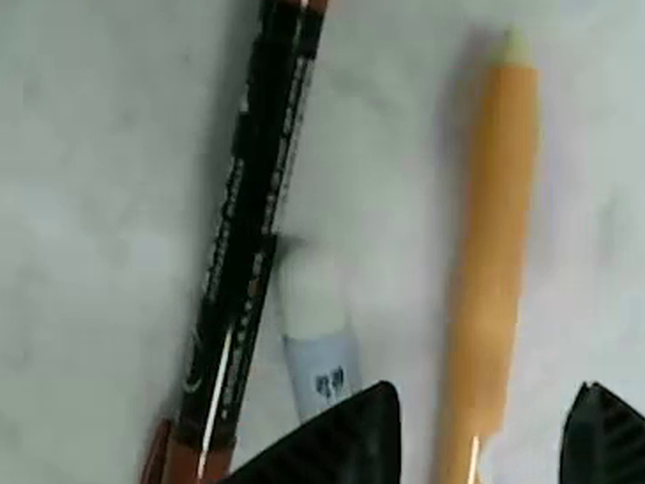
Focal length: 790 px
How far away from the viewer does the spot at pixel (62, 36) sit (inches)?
5.5 inches

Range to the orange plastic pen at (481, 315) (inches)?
5.6 inches

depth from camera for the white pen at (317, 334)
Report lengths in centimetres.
14.4 centimetres

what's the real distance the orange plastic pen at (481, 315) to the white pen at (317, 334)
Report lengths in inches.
1.2 inches

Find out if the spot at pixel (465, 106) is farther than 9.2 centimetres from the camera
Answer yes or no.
Yes

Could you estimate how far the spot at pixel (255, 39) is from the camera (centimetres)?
13.1 centimetres

